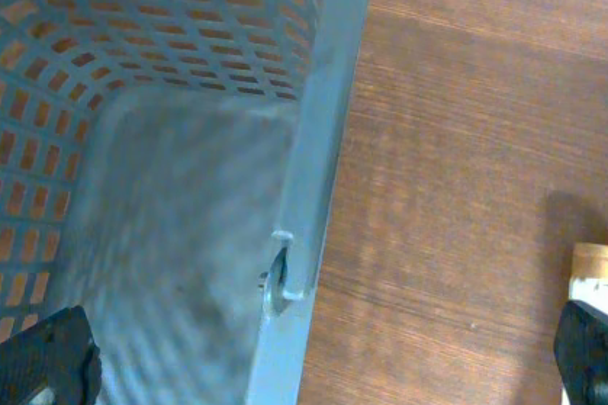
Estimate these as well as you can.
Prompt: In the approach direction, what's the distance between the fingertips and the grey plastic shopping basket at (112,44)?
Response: approximately 29.6 centimetres

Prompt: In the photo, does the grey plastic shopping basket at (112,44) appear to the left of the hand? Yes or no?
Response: yes

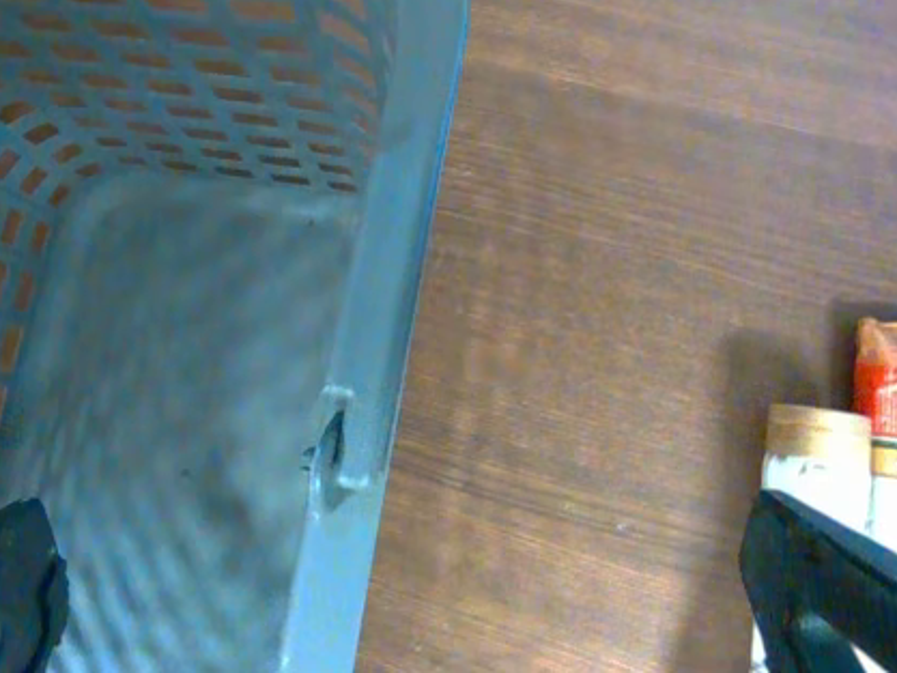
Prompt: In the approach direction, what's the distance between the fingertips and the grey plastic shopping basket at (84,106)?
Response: approximately 29.1 centimetres

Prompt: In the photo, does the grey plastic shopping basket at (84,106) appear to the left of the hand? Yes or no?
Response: yes

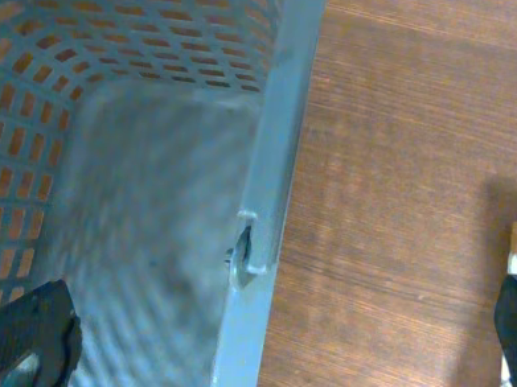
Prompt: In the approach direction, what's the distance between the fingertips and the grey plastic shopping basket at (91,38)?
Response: approximately 29.5 centimetres

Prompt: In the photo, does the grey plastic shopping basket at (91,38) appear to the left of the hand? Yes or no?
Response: yes

